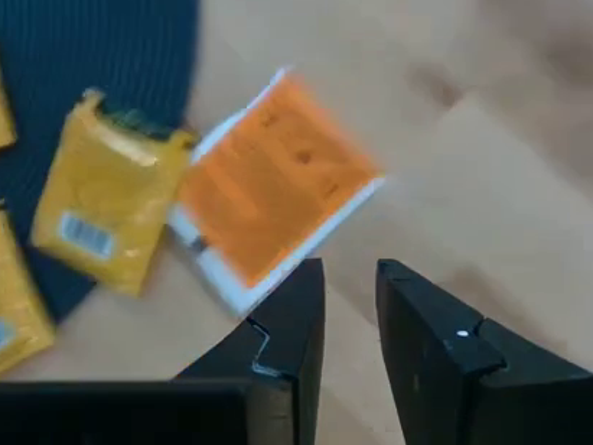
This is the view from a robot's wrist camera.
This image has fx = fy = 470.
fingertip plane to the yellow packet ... 94 millimetres.
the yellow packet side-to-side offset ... 100 millimetres left.
